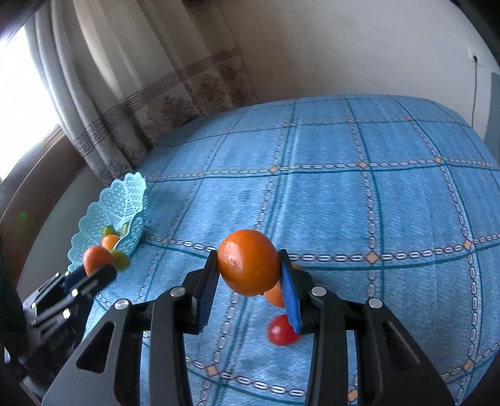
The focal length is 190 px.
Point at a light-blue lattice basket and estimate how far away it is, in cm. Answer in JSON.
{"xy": [122, 202], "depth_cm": 32.6}
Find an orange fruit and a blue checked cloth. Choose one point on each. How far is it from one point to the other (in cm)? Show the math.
Orange fruit: pixel (247, 255), depth ≈ 10.0 cm
Blue checked cloth: pixel (377, 192), depth ≈ 18.7 cm
Offset in the image plane ≈ 15.6 cm
Depth offset = 18.7 - 10.0 = 8.7 cm
Straight-line distance = √(offset in the image plane² + depth offset²) = √(15.6² + 8.7²) = 17.9 cm
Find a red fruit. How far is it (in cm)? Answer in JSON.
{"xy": [282, 334], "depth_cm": 11.9}
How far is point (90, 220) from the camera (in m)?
0.298
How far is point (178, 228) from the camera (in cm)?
25.6
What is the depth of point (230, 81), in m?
0.891
